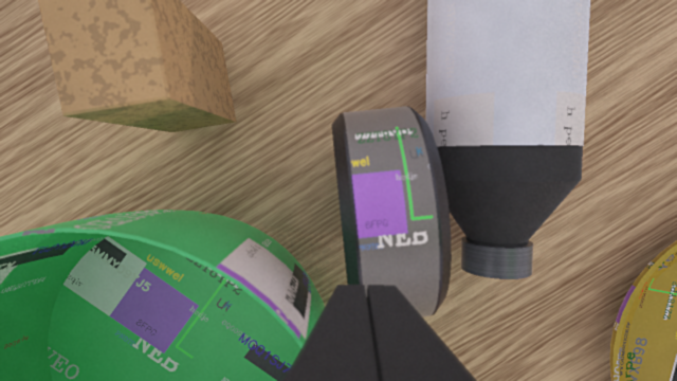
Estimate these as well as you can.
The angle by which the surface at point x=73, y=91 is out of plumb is 90 degrees.
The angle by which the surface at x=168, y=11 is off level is 90 degrees.
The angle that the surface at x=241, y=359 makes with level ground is 0 degrees.
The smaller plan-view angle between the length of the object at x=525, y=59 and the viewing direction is 5 degrees.
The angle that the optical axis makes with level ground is 85 degrees.
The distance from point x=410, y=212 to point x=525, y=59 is 71 mm.
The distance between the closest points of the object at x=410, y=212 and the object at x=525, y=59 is 5 mm.
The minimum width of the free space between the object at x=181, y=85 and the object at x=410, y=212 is 49 mm.
